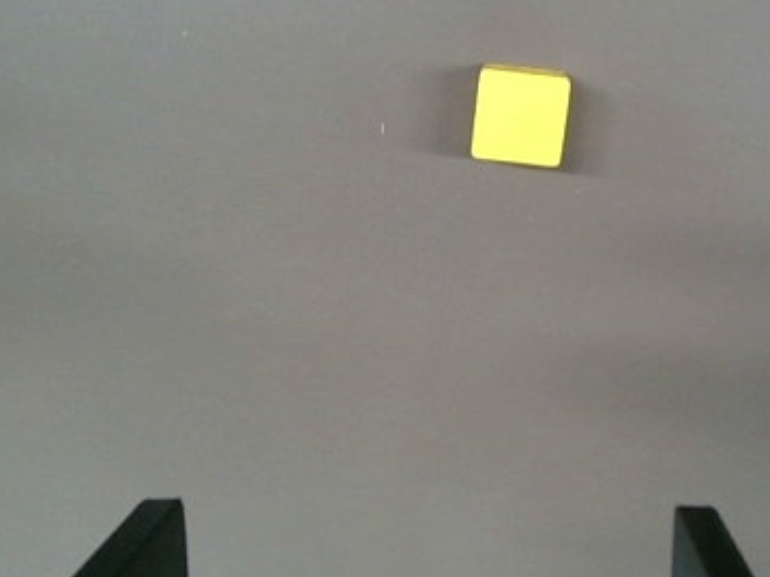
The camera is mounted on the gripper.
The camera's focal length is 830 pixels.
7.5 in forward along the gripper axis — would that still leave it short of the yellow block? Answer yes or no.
Yes.
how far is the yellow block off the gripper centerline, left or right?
Right: 1.2 in.
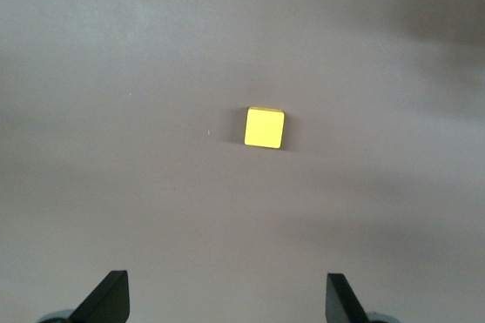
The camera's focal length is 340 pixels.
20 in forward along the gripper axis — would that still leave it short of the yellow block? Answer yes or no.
No.
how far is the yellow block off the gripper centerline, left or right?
Right: 1.2 in.
